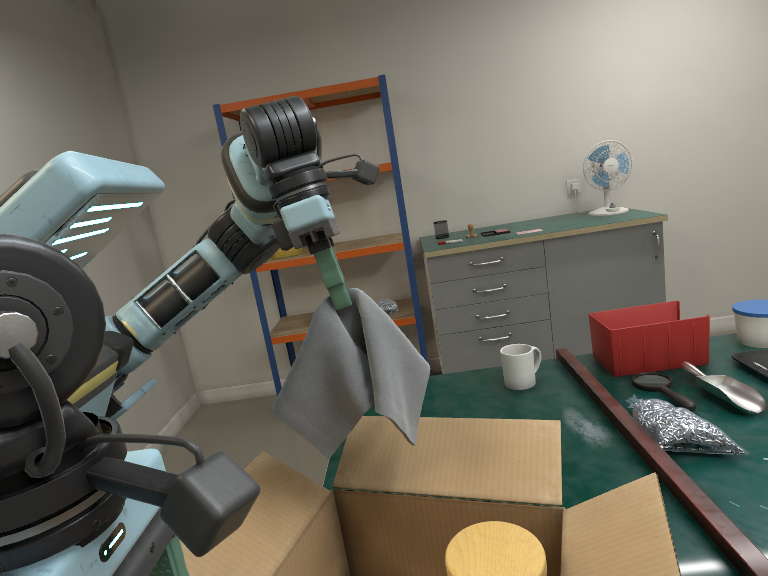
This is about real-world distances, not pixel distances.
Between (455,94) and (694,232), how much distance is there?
1.698m

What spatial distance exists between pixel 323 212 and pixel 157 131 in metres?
3.000

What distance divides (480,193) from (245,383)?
1979 millimetres

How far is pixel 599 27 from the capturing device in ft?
9.614

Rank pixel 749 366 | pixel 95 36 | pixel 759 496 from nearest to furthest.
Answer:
pixel 759 496, pixel 749 366, pixel 95 36

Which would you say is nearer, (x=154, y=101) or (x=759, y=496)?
(x=759, y=496)

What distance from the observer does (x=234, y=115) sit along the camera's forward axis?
2.983m

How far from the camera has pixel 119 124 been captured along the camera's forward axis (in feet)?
9.909

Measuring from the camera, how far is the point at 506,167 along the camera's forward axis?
10.218ft

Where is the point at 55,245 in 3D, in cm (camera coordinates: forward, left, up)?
(46.6, 29.7, 3.8)

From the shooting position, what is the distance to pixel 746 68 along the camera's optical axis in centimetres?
295.9

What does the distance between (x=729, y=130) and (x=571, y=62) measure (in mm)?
1026

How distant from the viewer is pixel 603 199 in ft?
10.310

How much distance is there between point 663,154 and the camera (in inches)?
121.07

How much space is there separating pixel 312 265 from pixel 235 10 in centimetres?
153.8

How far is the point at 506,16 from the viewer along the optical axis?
2930mm

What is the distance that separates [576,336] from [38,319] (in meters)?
2.811

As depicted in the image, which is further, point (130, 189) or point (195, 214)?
point (195, 214)

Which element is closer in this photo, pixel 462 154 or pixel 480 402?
pixel 480 402

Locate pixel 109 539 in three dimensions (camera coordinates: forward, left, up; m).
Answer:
(0.217, 0.116, -0.106)

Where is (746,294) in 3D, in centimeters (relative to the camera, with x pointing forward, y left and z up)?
(325.1, -228.9, -4.1)

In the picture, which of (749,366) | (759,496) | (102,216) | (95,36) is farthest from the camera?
(95,36)

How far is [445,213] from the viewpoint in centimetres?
318.5
